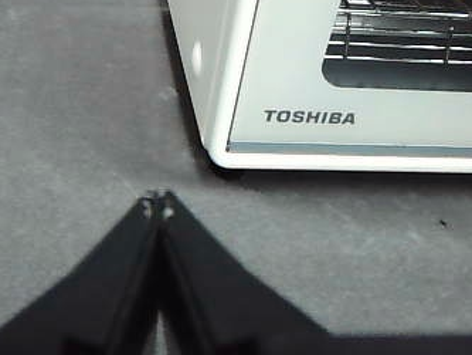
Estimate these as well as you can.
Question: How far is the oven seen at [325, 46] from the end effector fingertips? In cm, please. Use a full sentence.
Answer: The oven seen at [325, 46] is located 15.6 cm from the end effector's fingertips.

